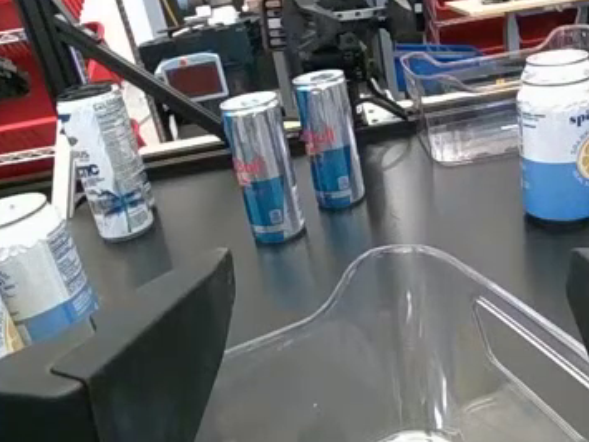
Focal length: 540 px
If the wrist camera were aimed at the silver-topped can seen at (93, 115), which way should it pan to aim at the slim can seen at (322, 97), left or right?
Right

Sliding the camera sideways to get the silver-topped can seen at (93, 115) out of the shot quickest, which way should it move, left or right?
Right

